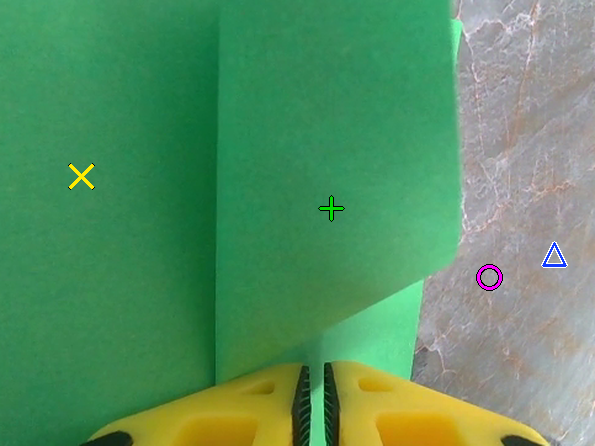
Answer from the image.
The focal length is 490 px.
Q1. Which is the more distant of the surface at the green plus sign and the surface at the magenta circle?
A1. The surface at the magenta circle

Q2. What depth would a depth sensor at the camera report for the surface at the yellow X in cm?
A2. 5.9 cm

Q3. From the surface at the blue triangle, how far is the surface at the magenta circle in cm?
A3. 4.5 cm

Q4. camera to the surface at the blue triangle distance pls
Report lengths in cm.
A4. 16.6 cm

